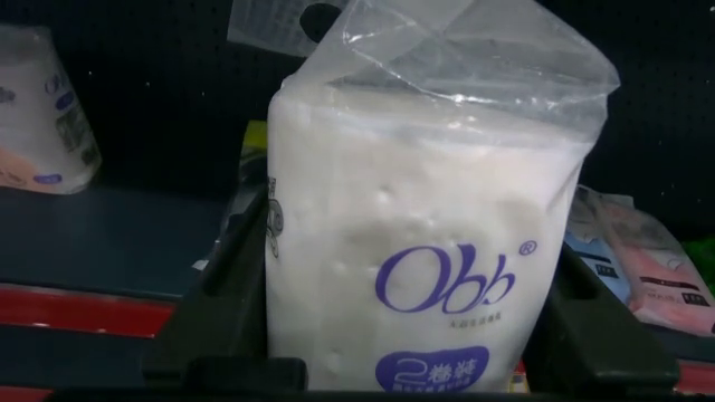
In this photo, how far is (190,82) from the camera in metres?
0.501

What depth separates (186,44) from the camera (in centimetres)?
46.5

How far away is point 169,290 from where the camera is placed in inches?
14.41

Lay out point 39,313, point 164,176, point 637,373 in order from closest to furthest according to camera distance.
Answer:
point 637,373, point 39,313, point 164,176

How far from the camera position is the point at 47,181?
0.390m

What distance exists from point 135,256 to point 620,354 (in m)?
0.423

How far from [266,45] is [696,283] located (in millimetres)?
624

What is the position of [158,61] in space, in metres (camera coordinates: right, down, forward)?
(-0.262, -0.187, 0.482)

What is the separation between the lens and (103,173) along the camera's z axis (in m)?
0.437

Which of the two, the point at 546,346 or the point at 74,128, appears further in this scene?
the point at 74,128

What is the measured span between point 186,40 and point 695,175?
0.811m

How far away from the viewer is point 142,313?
1.167 feet

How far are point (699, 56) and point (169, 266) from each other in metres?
0.690

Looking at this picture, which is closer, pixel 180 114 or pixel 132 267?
pixel 132 267

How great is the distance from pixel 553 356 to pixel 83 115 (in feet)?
1.559

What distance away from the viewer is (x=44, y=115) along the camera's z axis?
1.121 feet

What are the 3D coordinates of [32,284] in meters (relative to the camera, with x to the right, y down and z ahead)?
(-0.310, 0.080, 0.349)

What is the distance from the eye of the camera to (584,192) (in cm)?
54.8

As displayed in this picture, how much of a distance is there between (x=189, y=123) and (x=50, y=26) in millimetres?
194

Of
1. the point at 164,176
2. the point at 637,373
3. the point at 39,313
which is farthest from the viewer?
the point at 164,176

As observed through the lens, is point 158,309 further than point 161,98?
No

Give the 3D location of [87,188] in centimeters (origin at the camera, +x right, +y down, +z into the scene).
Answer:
(-30.9, -1.6, 42.0)

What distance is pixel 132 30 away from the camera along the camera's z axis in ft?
1.491
